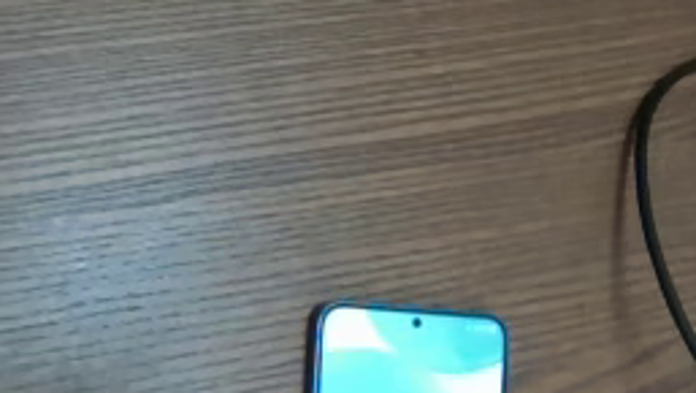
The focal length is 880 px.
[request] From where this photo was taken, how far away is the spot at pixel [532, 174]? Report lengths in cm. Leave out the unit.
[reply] 35.8
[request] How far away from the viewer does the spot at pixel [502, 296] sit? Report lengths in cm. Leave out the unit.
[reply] 34.5
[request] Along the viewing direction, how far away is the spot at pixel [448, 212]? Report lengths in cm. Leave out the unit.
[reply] 34.0
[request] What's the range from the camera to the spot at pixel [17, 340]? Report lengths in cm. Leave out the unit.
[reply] 26.5
